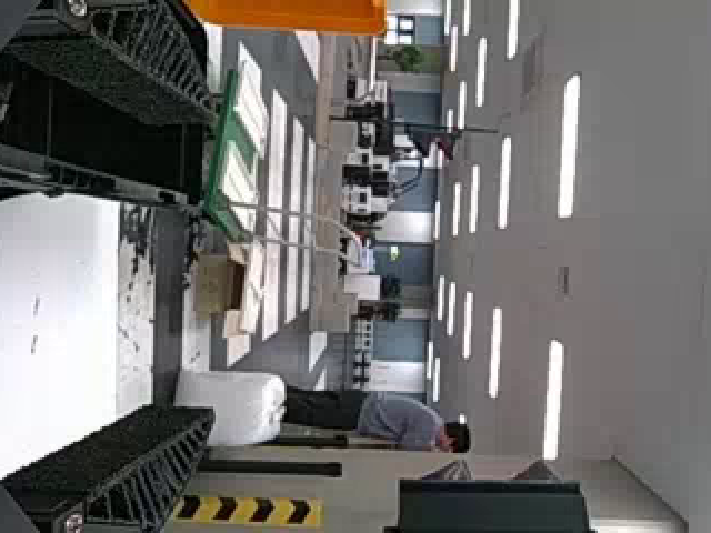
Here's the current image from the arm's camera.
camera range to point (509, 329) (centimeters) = 620.1
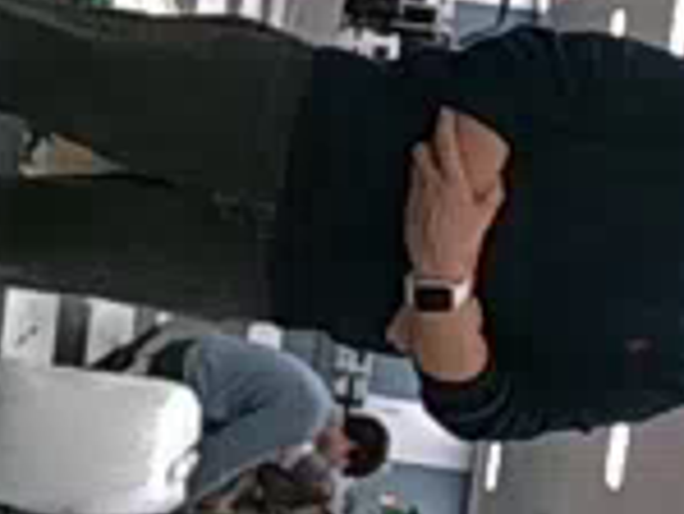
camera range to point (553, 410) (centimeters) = 120.6
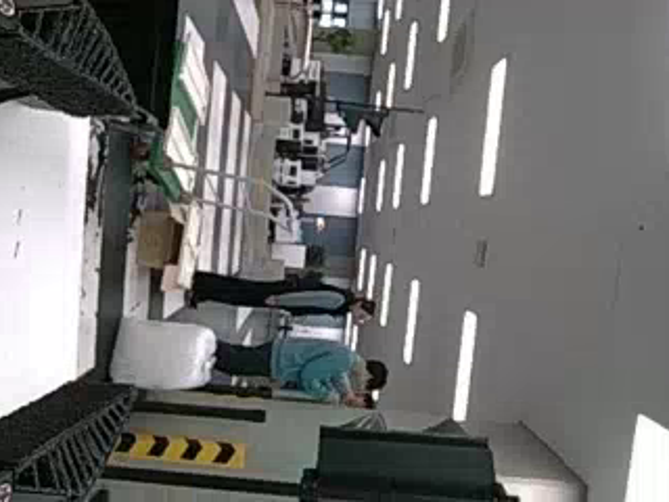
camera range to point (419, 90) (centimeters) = 794.8
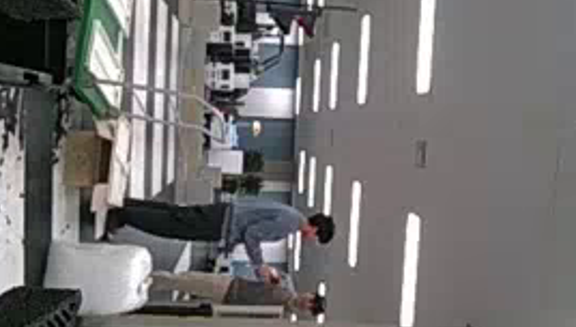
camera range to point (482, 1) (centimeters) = 351.1
